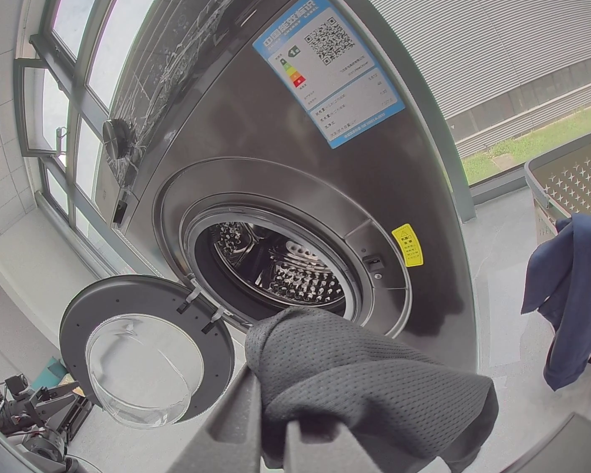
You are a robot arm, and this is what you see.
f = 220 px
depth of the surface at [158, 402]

409 millimetres

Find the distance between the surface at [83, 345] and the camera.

324 millimetres

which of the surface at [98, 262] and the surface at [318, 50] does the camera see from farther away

The surface at [98, 262]

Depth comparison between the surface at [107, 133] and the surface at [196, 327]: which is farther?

The surface at [196, 327]

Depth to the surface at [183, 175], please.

253 millimetres

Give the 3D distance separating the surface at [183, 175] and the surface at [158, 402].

581 millimetres

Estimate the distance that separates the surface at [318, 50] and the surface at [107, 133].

298 millimetres

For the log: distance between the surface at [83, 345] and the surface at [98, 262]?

3586 millimetres

